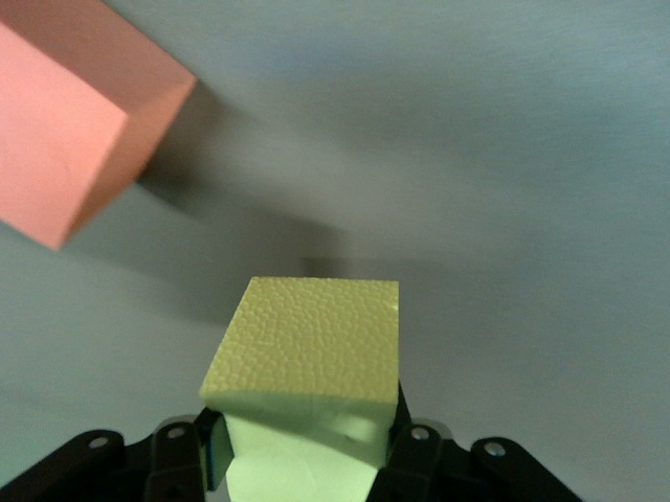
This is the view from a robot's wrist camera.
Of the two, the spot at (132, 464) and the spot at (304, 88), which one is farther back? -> The spot at (304, 88)
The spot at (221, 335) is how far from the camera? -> 9.1 inches
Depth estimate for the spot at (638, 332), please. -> 8.7 inches
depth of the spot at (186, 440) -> 4.3 inches
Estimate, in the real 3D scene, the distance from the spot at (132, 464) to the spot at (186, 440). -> 0.6 inches
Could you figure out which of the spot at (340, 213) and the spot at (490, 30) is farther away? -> The spot at (340, 213)
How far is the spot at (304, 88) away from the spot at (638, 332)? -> 8.5 inches
